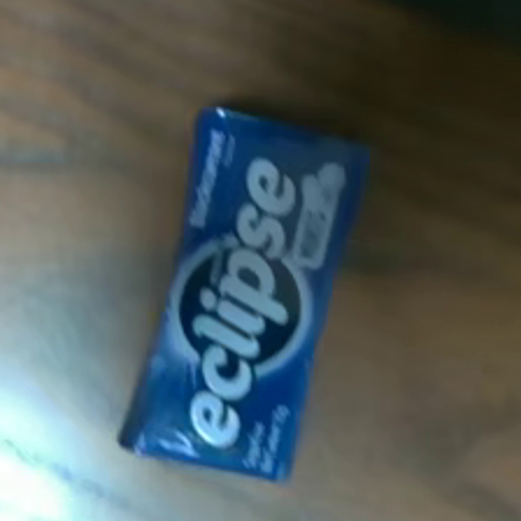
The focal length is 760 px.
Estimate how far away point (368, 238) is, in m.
0.188
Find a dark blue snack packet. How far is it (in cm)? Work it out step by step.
Position in the image: (275, 182)
Endpoints: (204, 467), (287, 125)
Size in the image = √((287 − 204)² + (467 − 125)²) = 352 px
True size ≈ 7.6 cm
Distance from the camera = focal length × true size ÷ size in the image = 760 × 7.6 ÷ 352 = 16.4 cm
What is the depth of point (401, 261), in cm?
18.8
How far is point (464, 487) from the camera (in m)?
0.190
